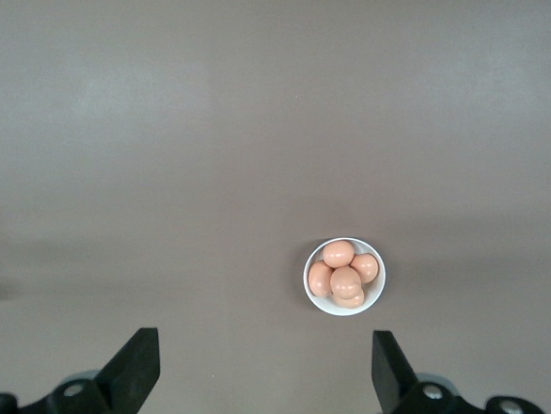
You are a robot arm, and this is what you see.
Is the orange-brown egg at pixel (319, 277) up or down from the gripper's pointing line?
down

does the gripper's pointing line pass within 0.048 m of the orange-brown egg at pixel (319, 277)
no

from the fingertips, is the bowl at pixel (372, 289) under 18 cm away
no

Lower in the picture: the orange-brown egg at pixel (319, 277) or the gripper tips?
the gripper tips

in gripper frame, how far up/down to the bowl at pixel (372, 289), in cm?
down 10.8 cm

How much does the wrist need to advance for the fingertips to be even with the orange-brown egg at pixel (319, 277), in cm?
35.3 cm

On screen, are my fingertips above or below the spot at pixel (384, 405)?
above

